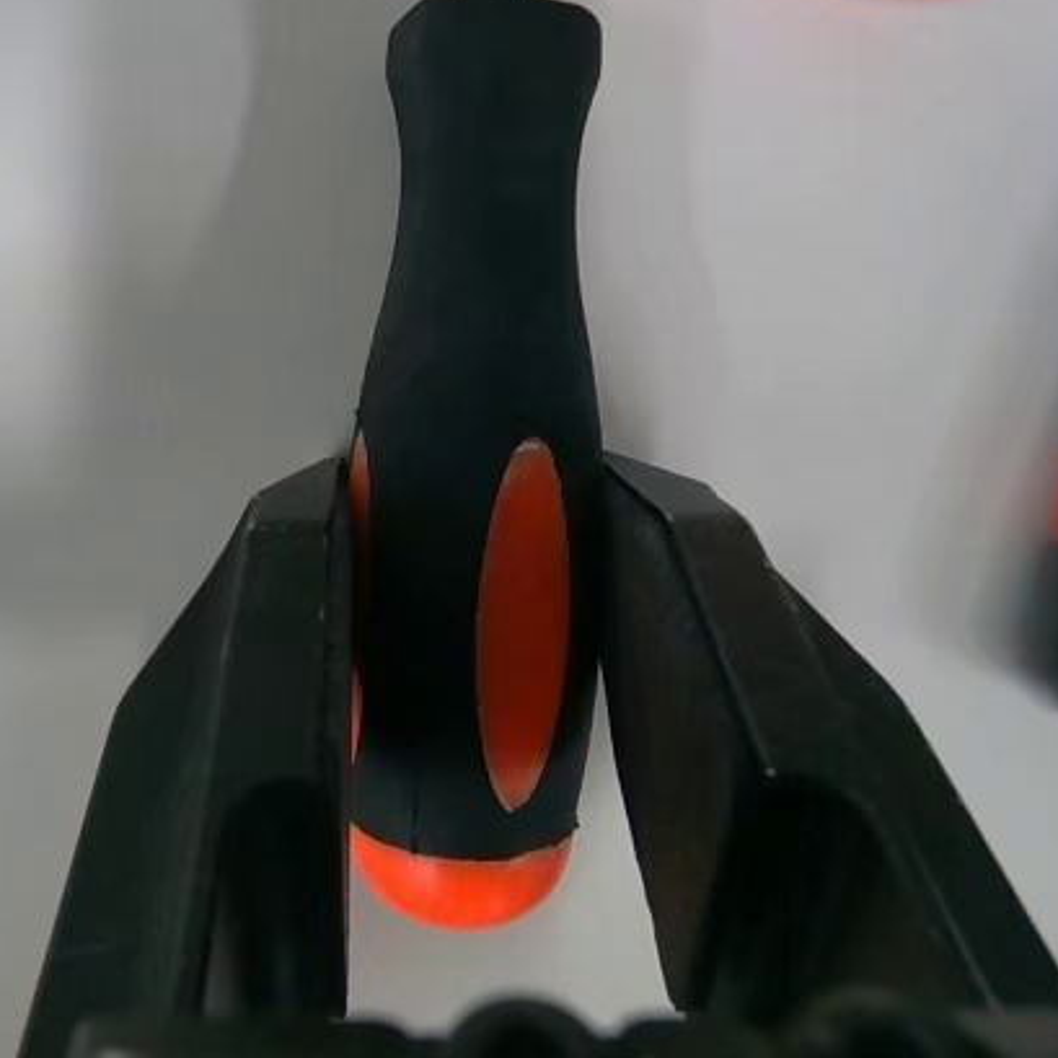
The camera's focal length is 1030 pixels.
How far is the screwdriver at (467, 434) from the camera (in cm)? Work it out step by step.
Physical span ≈ 2.1 cm
Endpoints: (355, 434), (598, 434)
Span in the image = 598 - 355 = 243 px
Distance = focal length · physical span / span in the image = 1030 · 2.1 / 243 = 8.9 cm
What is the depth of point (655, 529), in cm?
7.7
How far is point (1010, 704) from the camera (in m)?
0.116
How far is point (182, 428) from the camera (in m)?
0.100
